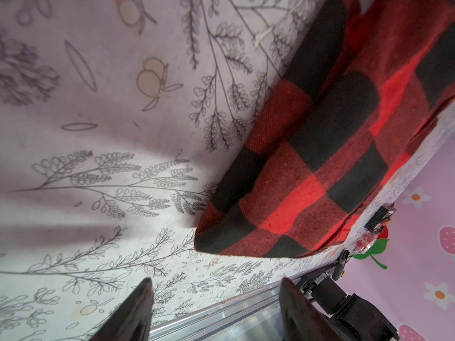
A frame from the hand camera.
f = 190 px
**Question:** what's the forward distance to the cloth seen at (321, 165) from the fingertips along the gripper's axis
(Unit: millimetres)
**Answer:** 25 mm in the pointing direction.

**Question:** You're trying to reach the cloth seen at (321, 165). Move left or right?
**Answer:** right

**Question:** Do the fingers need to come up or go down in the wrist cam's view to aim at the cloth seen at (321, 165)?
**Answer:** Nudge it up.

